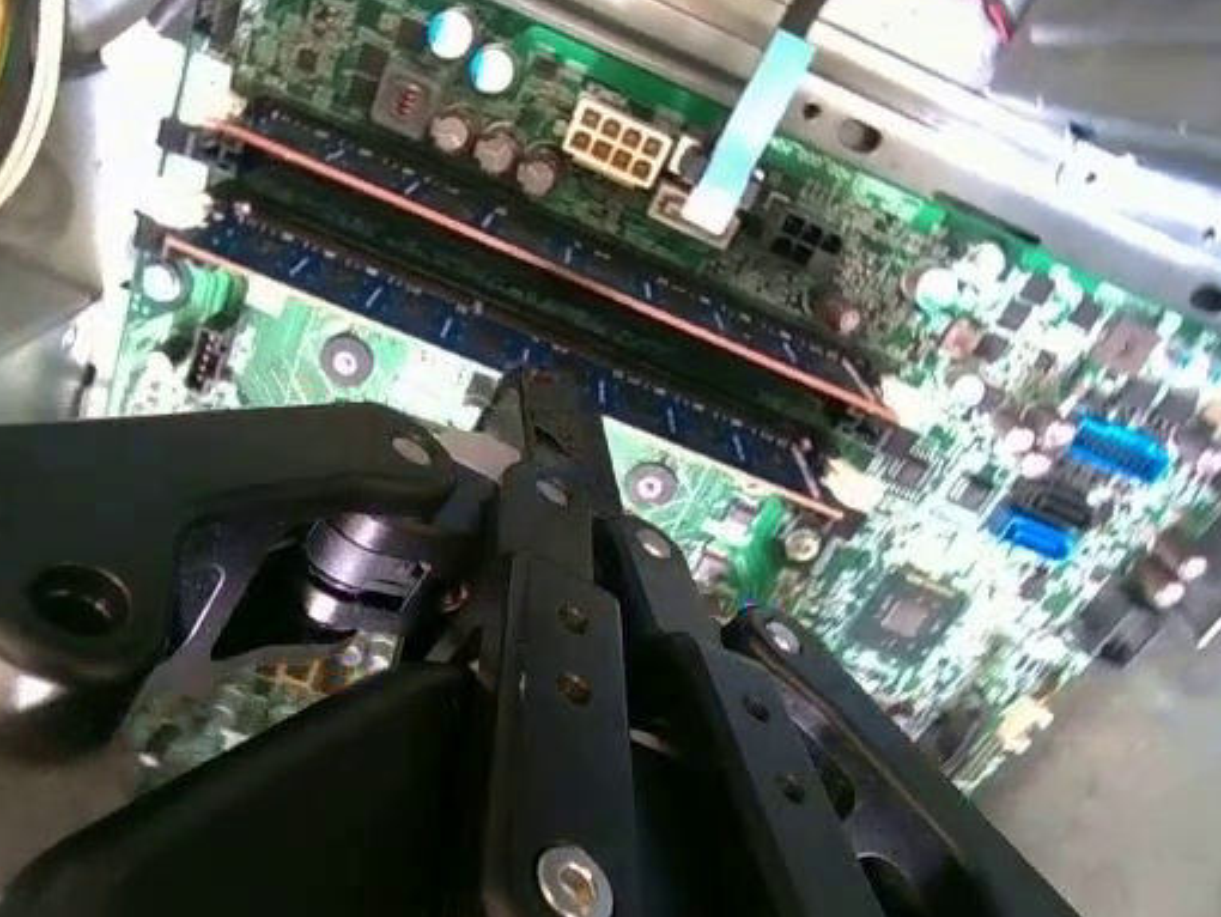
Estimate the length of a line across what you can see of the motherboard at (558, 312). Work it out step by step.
True span ≈ 23.4 cm
Edge pixels: (168, 140), (1185, 589)
Span in pixels = √((1185 - 168)² + (589 - 140)²) = 1112 px
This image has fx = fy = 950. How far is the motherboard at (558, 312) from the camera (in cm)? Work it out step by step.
Distance from the camera = focal length × true span / span in pixels = 950 × 23.4 / 1112 = 20.0 cm
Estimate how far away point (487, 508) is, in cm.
11.4
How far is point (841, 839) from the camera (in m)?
0.078
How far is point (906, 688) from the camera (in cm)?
23.8
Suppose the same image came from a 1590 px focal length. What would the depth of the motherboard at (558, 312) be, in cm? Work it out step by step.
Distance from the camera = focal length × true span / span in pixels = 1590 × 23.4 / 1112 = 33.5 cm
